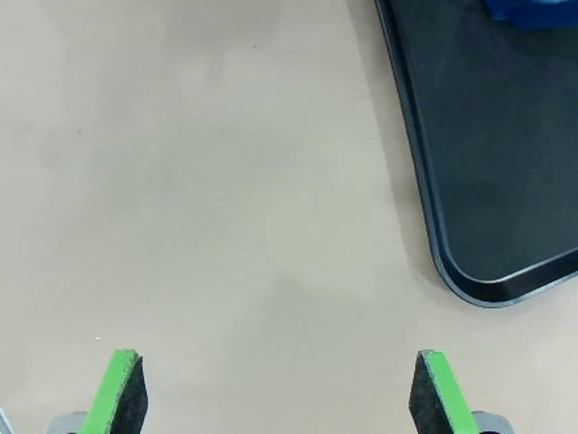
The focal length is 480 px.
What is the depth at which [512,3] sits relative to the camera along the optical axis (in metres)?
0.25

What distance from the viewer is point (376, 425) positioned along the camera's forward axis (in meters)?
0.33

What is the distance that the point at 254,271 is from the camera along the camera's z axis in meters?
0.29

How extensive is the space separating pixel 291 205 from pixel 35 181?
0.16 meters

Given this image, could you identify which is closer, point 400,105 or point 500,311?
point 400,105

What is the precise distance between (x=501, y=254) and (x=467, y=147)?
8.1cm

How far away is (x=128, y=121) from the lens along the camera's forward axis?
10.48 inches

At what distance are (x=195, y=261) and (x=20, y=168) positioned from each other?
12.4cm

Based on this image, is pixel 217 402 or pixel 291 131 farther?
pixel 217 402

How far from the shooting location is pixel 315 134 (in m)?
0.28

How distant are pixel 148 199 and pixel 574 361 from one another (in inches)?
14.46

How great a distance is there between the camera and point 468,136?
29.5cm

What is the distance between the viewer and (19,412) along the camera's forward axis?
0.28 meters

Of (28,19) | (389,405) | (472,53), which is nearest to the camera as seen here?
(28,19)

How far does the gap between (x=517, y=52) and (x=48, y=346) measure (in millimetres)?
375

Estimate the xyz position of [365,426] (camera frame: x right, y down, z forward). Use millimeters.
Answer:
(56, 154, 325)

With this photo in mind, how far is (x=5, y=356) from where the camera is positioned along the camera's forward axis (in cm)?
27.6

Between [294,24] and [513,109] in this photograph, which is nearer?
[294,24]

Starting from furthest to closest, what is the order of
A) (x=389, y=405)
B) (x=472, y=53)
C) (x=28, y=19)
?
(x=389, y=405), (x=472, y=53), (x=28, y=19)

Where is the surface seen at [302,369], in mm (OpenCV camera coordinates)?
(9, 102, 308)

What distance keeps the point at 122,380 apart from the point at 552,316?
0.34 metres

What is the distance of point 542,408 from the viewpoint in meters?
0.35

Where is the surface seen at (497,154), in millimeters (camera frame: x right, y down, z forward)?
(142, -43, 301)
